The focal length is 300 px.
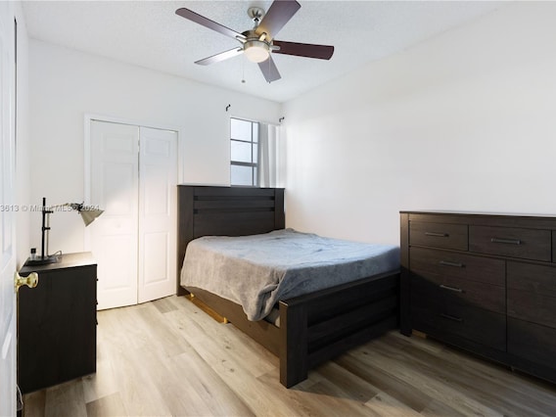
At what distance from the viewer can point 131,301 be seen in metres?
3.40

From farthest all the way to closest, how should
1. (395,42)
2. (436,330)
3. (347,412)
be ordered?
1. (395,42)
2. (436,330)
3. (347,412)

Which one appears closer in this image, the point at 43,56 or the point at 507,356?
the point at 507,356

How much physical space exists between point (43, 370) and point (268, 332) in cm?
144

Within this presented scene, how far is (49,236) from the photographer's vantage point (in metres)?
2.97

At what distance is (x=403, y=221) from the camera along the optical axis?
2569mm

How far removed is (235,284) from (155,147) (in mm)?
2083

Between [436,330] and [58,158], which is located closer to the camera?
[436,330]

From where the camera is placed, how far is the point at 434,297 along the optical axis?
7.72 ft

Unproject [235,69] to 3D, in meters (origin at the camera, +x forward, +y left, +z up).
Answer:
(3.51, 0.50, 1.65)

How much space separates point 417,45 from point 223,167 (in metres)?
2.70

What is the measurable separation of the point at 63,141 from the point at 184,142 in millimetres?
1245

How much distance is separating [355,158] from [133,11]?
2.61 m

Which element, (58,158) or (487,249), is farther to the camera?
(58,158)

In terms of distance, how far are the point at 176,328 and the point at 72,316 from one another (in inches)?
38.4

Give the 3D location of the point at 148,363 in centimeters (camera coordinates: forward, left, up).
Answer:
(221, 95, -114)

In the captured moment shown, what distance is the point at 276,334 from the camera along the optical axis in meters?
2.04

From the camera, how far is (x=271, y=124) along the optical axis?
466cm

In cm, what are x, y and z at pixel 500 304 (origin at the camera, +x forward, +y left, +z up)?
(200, -155, -67)

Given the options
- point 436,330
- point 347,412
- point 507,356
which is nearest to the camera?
point 347,412

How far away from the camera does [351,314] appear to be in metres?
2.27

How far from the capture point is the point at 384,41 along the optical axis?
289 centimetres

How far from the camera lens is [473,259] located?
213cm
